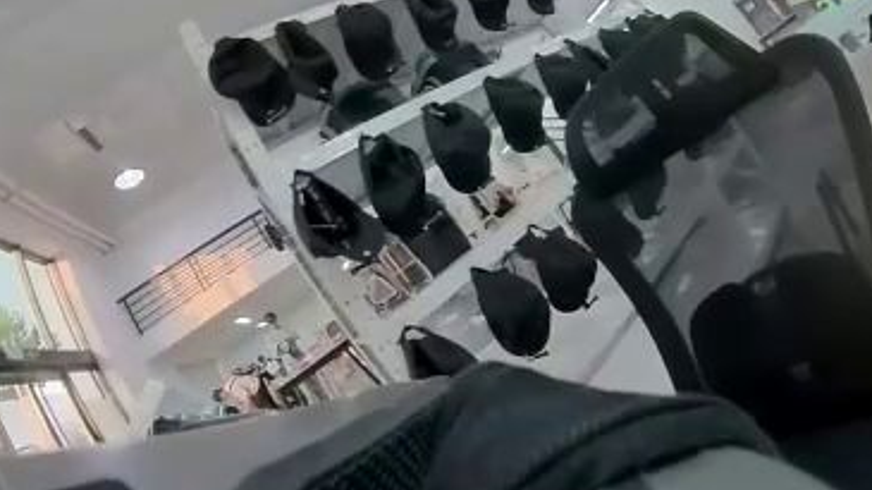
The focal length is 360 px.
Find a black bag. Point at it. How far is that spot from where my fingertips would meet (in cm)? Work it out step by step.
Where the fingertips would meet: pixel (432, 372), depth ≈ 10.7 cm
Black bag: pixel (330, 221), depth ≈ 75.4 cm
Forward = object depth - fingertip depth = 75.4 - 10.7 = 64.7 cm
Right of the fingertips ≈ -25.9 cm
Down from the fingertips ≈ -1.3 cm
Distance = √(forward² + right² + down²) = √(64.7² + (-25.9)² + (-1.3)²) = 69.7 cm
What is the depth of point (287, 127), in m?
1.415
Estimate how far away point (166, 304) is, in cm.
526.9
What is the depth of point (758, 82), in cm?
39.7
